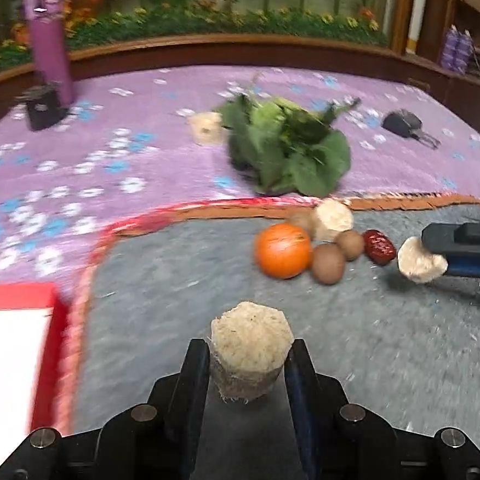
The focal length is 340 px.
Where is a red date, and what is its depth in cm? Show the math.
Position in the image: (378, 246)
Opposite edges: (364, 231), (390, 262)
Span in the image = √((390 − 364)² + (262 − 231)²) = 40 px
Actual span ≈ 2.9 cm
Depth = focal length × actual span ÷ span in the image = 340 × 2.9 ÷ 40 = 24.6 cm
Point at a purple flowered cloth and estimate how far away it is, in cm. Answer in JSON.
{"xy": [85, 158], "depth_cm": 34.1}
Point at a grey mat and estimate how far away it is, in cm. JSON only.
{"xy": [387, 351], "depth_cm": 18.6}
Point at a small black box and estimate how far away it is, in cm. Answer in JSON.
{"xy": [41, 106], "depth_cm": 39.0}
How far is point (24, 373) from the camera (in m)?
0.163
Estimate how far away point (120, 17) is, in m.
0.981
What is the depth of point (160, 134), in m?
0.381
